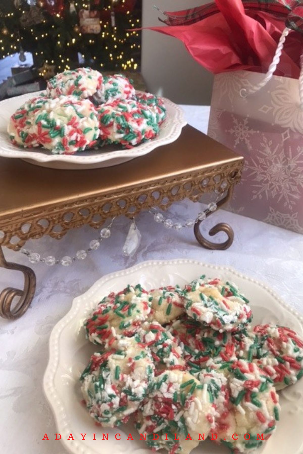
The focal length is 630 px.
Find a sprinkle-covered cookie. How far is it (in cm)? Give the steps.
Pixel: (116, 383)
Opposite edges: (94, 419), (141, 347)
Size in the image = sqrt((141 - 94)^2 + (419 - 347)^2) = 86 px
Physical size: about 6.2 cm
Distance from the camera = focal length * physical size / size in the image = 630 * 6.2 / 86 = 45.4 cm
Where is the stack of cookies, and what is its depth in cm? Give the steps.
Pixel: (86, 114)
Opposite edges: (9, 122), (164, 107)
Size in the image = sqrt((164 - 9)^2 + (122 - 107)^2) = 156 px
Physical size: about 14.4 cm
Distance from the camera = focal length * physical size / size in the image = 630 * 14.4 / 156 = 58.2 cm
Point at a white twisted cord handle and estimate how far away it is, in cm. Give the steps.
Pixel: (271, 68)
Opposite edges: (245, 96), (289, 28)
Size in the image = sqrt((289 - 245)^2 + (96 - 28)^2) = 81 px
Physical size: about 8.0 cm
Distance from the camera = focal length * physical size / size in the image = 630 * 8.0 / 81 = 62.2 cm
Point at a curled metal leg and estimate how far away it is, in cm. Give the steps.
Pixel: (216, 229)
Opposite edges: (209, 249), (230, 186)
Size in the image = sqrt((230 - 209)^2 + (249 - 186)^2) = 66 px
Physical size: about 7.0 cm
Distance from the camera = focal length * physical size / size in the image = 630 * 7.0 / 66 = 66.8 cm
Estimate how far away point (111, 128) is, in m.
0.573
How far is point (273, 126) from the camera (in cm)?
65.5
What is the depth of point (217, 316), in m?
0.485
